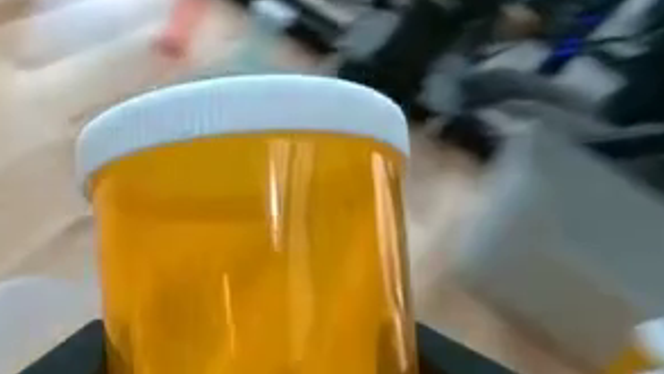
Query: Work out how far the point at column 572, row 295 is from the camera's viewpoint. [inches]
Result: Around 18.6 inches.
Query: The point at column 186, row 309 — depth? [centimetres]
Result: Around 7.8 centimetres.
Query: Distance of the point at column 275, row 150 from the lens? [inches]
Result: Around 3.2 inches.
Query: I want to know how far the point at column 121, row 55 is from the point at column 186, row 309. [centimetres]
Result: Around 45.0 centimetres.
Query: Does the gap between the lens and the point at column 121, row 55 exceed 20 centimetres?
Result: Yes.
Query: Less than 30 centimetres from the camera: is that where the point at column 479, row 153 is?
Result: No.
